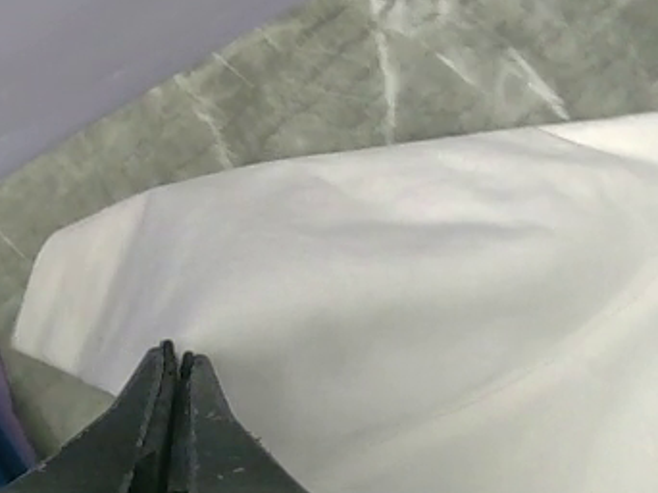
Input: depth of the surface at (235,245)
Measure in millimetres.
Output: 225 millimetres from the camera.
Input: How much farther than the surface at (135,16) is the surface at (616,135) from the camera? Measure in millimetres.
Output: Just about 37 millimetres.
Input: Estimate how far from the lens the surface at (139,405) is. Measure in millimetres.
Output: That's 108 millimetres.
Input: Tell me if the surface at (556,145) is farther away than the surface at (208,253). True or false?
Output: True
